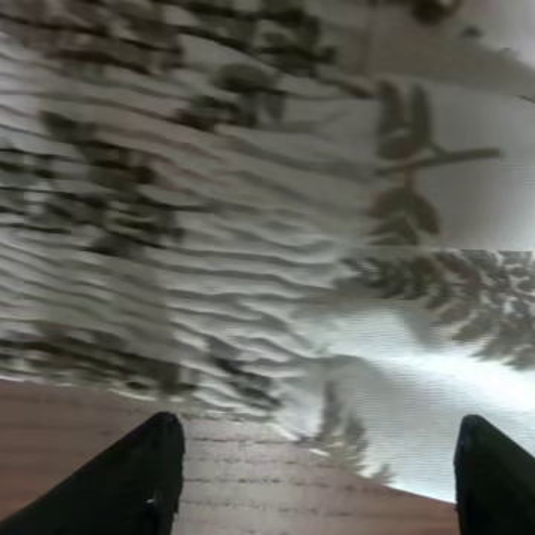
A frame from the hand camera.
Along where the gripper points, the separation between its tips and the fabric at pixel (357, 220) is 35 mm.
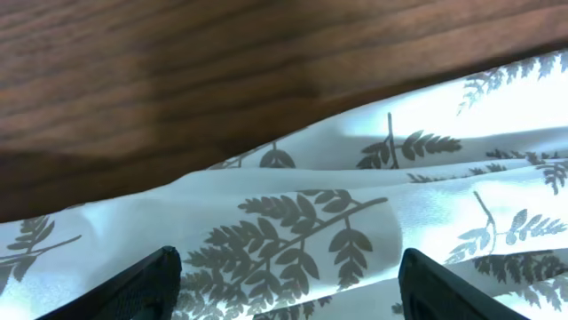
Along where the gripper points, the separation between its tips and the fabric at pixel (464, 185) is 25 mm.
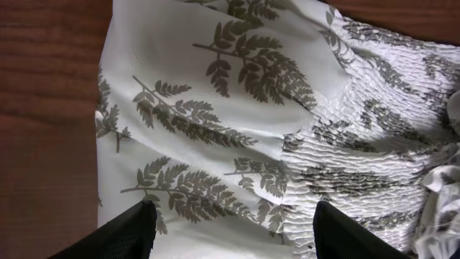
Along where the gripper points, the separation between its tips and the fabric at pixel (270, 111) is 80 mm.
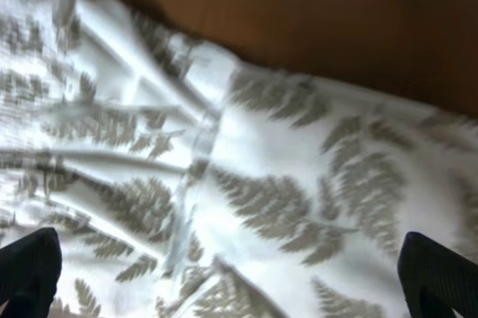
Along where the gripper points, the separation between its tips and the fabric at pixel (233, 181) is 126 mm.
